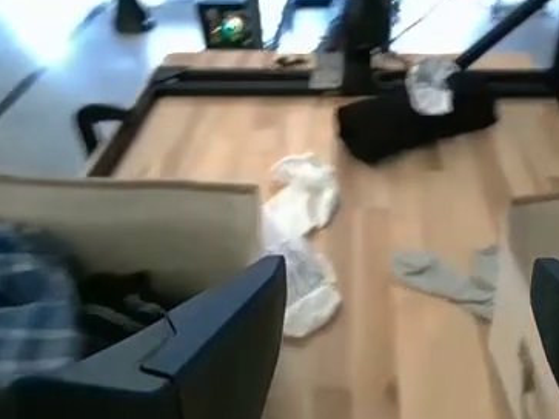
Quick one: depth of pixel (324, 285)? Answer in cm. Answer in JSON.
Answer: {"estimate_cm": 56}
How far is pixel (23, 148) from me, looking through this camera? Answer in cm. Answer in JSON.
Answer: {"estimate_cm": 238}
Say the depth of pixel (94, 344). Answer in cm. Answer in JSON.
Answer: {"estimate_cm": 37}
Going by depth from the camera, is pixel (3, 131) the nearer one relative to pixel (187, 39)? Answer in JSON.
Answer: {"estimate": true}
Need depth of pixel (53, 313) from the camera. Answer in cm. Answer in JSON.
Answer: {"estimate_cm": 31}
Checking: how far is pixel (151, 33) from my camera right now? Answer in cm. Answer in JSON.
Answer: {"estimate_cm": 325}
If you measured straight from pixel (151, 33) to pixel (53, 313) with a ruler, what would you get? Answer in cm. Answer in JSON.
Answer: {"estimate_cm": 324}
